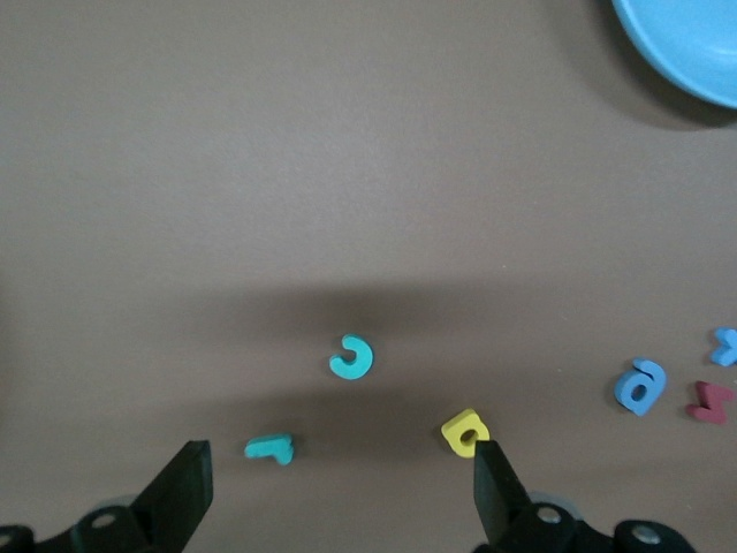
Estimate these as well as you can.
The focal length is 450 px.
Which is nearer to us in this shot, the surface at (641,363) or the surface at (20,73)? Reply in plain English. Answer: Between the surface at (641,363) and the surface at (20,73), the one that comes first in depth is the surface at (20,73).
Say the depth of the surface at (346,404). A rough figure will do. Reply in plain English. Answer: The surface at (346,404) is at a depth of 11 inches.
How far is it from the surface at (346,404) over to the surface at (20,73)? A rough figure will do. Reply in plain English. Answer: From the surface at (346,404) to the surface at (20,73) it is 10 inches.
